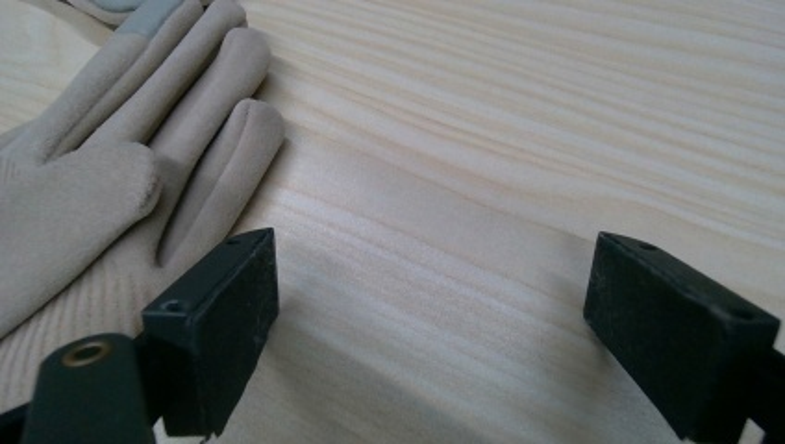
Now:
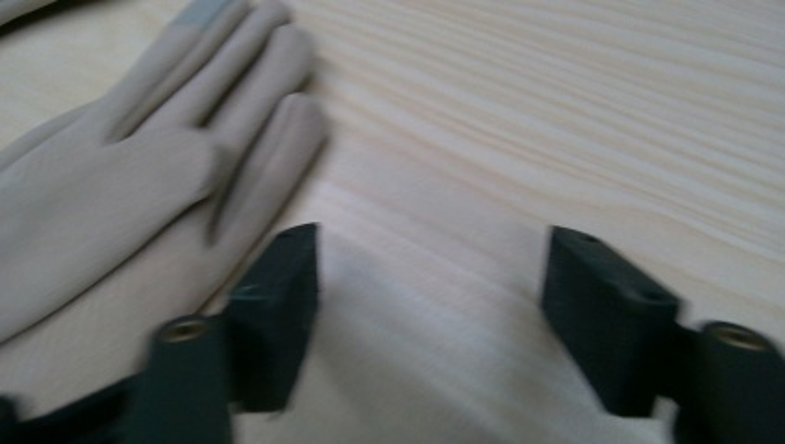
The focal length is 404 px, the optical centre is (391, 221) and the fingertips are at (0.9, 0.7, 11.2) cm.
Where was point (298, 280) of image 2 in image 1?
[232, 291]
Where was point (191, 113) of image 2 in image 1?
[135, 125]
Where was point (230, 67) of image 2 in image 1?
[178, 74]
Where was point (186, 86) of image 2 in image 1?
[132, 96]
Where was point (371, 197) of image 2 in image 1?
[334, 203]
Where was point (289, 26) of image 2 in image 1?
[243, 28]
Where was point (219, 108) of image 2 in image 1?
[168, 117]
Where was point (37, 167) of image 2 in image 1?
out of view
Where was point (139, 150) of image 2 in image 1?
[78, 167]
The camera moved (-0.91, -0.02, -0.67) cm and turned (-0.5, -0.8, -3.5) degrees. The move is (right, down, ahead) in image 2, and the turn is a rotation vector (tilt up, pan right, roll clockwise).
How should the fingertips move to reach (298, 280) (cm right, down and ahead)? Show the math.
Match in image 1: (232, 291)
Lens distortion: small
Corrected for the turn = (232, 291) rotated by (0.5, 0.8, 3.5) degrees = (235, 277)
Parallax in x = 235 − 298 = -63 px
Pixels from centre = 235 − 391 = -156 px
Depth = (focal length × move right − pixels from centre × move ahead) / parallax = (404 × (-0.91) − (-156) × (-0.67)) / (-63) = (-367.64 − 104.52) / (-63) = -472.16 / (-63) = 7.5 cm
Right of the camera = (x − centre x) × depth / focal length = (298 − 391) × 7.5 / 404 = -1.7 cm
Down from the camera = (y − centre y) × depth / focal length = (280 − 221) × 7.5 / 404 = 1.1 cm
Offset = (right, down, depth) − fingertips = (-1.7, 1.1, 7.5) − (0.9, 0.7, 11.2) = (-2.6, 0.4, -3.7) cm
Between the fingers? maybe
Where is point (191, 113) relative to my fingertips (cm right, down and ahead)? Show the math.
Match in image 1: (135, 125)
Lens distortion: small
Corrected for the turn = (135, 125) rotated by (0.5, 0.8, 3.5) degrees = (149, 107)
Parallax in x = 149 − 191 = -42 px
Pixels from centre = 149 − 391 = -242 px
Depth = (focal length × move right − pixels from centre × move ahead) / parallax = (404 × (-0.91) − (-242) × (-0.67)) / (-42) = (-367.64 − 162.14) / (-42) = -529.78 / (-42) = 12.6 cm
Right of the camera = (x − centre x) × depth / focal length = (191 − 391) × 12.6 / 404 = -6.2 cm
Down from the camera = (y − centre y) × depth / focal length = (113 − 221) × 12.6 / 404 = -3.4 cm
Offset = (right, down, depth) − fingertips = (-6.2, -3.4, 12.6) − (0.9, 0.7, 11.2) = (-7.1, -4.1, 1.4) cm
Between the fingers? no
